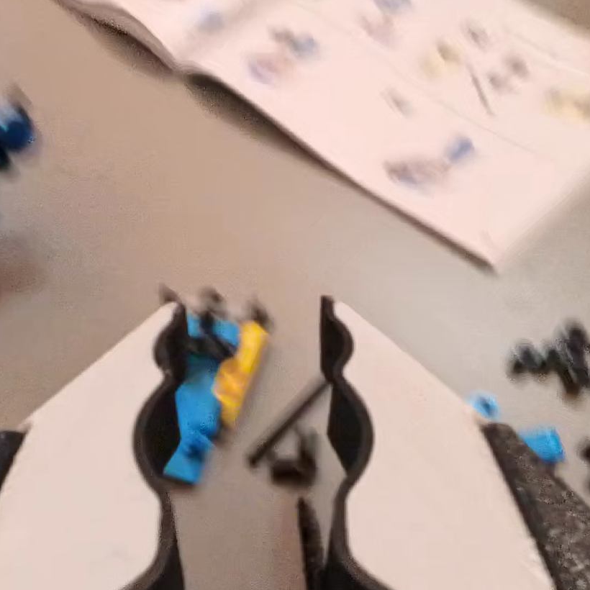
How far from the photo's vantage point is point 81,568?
0.066 metres

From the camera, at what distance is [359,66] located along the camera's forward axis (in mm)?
278

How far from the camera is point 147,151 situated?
0.275 metres

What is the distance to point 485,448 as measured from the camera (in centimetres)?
8.8

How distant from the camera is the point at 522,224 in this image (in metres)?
0.231

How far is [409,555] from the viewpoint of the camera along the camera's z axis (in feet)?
0.229

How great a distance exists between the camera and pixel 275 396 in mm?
201

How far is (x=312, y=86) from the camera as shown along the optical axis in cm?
27.3

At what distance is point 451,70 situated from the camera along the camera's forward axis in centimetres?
27.7
